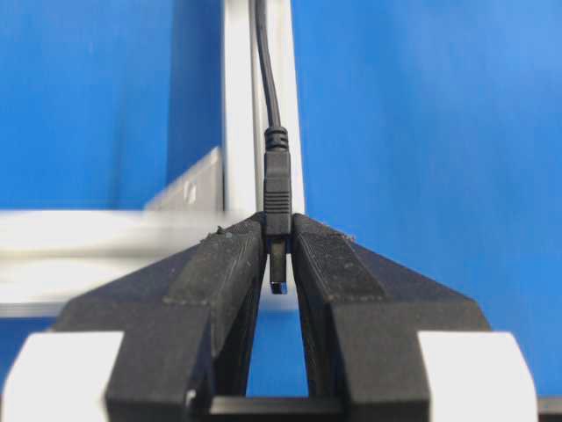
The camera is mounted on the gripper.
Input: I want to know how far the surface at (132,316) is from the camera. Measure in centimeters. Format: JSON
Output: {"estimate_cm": 7.3}
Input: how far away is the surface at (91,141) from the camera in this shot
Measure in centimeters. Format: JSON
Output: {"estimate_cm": 23.5}
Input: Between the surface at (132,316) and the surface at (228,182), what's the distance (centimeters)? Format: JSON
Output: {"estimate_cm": 13.8}
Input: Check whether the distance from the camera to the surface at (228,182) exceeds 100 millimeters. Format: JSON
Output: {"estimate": true}
